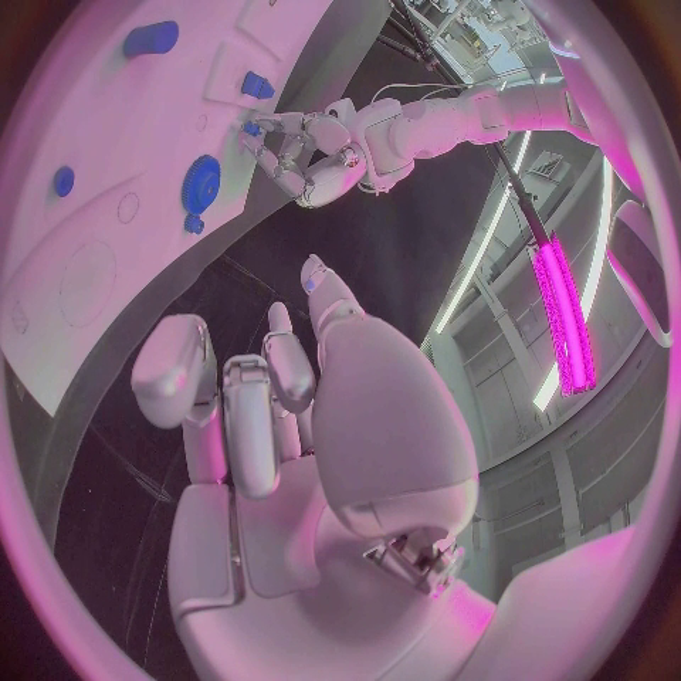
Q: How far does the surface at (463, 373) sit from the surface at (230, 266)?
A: 110.1 inches.
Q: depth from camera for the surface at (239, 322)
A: 32.6 inches.
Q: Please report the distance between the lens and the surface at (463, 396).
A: 78.2 inches.
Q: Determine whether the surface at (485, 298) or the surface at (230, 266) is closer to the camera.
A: The surface at (230, 266).
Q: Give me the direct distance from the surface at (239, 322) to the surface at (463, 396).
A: 95.0 inches.
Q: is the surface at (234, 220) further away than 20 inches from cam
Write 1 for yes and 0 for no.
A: 0
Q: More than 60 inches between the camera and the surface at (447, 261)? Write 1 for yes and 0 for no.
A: 0
